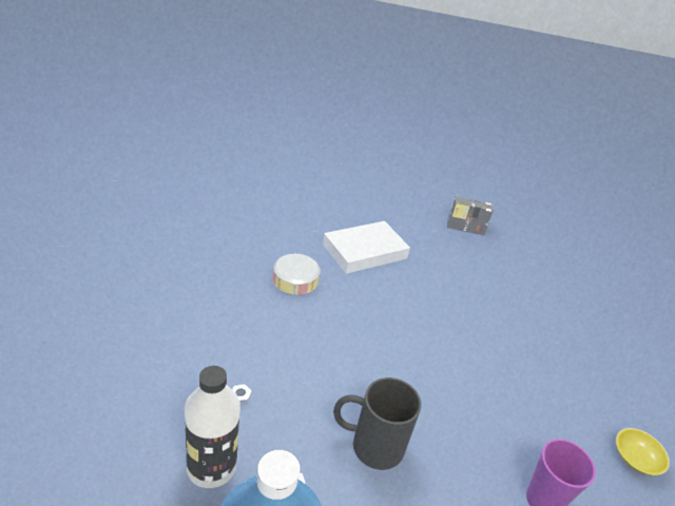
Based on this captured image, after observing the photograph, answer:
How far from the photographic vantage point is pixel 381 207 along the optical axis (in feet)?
4.309

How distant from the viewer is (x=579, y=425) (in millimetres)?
881

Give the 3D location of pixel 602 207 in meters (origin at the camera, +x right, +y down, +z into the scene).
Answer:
(0.708, -0.122, 1.473)

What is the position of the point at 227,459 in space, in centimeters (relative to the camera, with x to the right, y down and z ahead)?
(-13.4, 25.3, 70.3)

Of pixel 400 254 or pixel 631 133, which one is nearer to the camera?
pixel 400 254

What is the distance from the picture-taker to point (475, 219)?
4.127 feet

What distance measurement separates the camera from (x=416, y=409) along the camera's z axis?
0.757m

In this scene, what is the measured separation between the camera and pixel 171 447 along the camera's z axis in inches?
30.10

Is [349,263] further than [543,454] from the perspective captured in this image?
Yes

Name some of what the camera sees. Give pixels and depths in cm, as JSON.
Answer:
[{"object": "bottle", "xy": [212, 429], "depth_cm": 65.3}, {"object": "mug", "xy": [378, 433], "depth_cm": 73.2}, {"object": "box", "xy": [469, 215], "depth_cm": 125.4}, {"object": "cup", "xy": [565, 468], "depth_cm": 75.5}]

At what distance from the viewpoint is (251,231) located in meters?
1.168

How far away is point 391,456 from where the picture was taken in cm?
75.9

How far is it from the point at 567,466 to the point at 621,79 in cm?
221.4

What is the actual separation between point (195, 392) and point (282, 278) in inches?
14.96

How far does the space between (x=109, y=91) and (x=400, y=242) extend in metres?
0.960

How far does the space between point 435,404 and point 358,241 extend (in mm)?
385

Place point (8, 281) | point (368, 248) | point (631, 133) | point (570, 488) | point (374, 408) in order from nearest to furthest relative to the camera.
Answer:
1. point (570, 488)
2. point (374, 408)
3. point (8, 281)
4. point (368, 248)
5. point (631, 133)

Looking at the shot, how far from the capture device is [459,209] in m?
1.248
